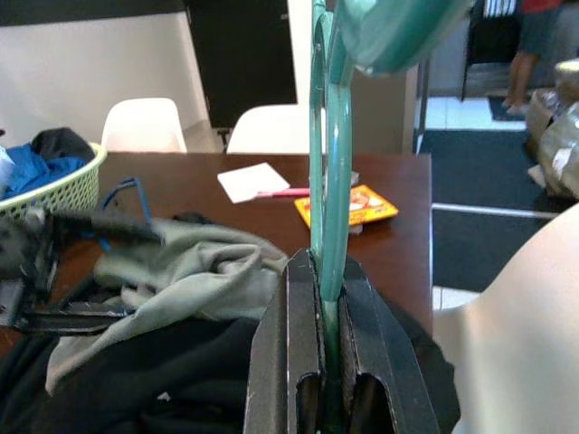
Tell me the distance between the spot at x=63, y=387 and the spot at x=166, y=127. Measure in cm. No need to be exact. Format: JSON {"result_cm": 95}
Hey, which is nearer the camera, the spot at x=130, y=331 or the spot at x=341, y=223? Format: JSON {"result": "spot at x=341, y=223"}
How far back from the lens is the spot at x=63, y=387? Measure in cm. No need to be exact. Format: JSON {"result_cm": 22}
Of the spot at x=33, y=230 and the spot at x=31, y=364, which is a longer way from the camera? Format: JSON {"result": "spot at x=31, y=364"}
